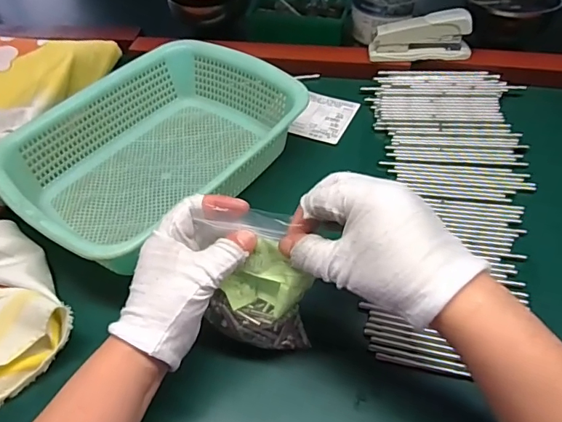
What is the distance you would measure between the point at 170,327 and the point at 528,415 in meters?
0.211

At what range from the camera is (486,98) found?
22.52 inches

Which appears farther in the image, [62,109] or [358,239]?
[62,109]

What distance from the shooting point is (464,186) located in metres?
0.496

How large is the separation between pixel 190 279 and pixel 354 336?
159 mm

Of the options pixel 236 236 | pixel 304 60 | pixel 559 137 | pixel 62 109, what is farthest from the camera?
pixel 304 60

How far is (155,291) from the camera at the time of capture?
0.302 metres

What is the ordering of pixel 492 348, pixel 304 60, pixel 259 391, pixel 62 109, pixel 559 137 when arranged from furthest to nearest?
pixel 304 60, pixel 559 137, pixel 62 109, pixel 259 391, pixel 492 348

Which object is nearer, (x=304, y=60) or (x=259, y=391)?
(x=259, y=391)

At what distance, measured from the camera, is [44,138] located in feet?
1.567

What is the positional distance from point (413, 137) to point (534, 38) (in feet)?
0.902

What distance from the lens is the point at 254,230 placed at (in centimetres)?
33.3

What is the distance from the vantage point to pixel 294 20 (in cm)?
67.0

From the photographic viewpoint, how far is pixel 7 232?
1.427 feet

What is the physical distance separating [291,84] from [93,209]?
9.94 inches

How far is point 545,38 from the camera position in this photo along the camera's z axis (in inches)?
25.87

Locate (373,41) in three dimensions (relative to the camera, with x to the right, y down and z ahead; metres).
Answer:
(0.121, -0.224, 0.618)

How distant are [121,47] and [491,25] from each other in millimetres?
534

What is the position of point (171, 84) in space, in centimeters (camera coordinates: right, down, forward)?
(-14.1, -16.2, 57.9)

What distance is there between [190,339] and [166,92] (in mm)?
366

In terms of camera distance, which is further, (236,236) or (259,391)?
(259,391)

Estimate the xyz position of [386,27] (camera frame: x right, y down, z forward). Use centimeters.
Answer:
(13.4, -23.6, 60.2)

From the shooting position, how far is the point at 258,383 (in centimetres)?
36.6
